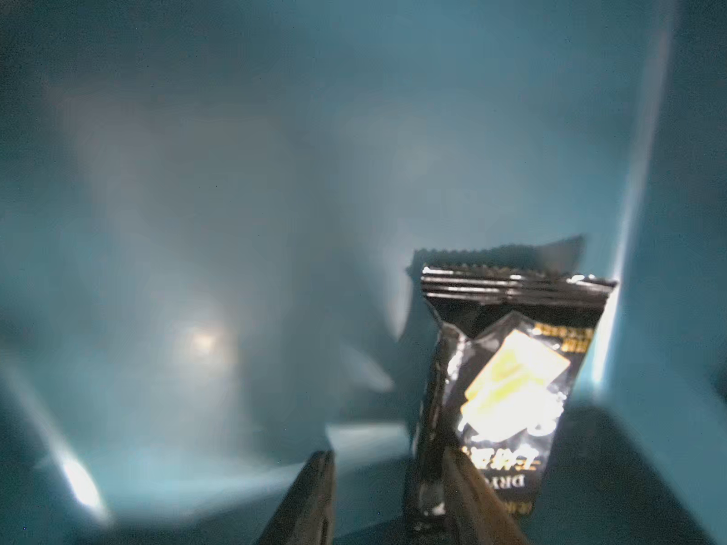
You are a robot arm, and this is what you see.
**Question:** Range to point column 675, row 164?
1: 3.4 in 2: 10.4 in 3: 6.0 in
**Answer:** 1

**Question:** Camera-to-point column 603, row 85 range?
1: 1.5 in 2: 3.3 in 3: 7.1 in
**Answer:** 2

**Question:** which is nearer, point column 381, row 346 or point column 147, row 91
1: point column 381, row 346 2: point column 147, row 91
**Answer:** 2

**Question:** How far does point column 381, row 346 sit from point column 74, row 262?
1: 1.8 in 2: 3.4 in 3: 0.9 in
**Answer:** 2

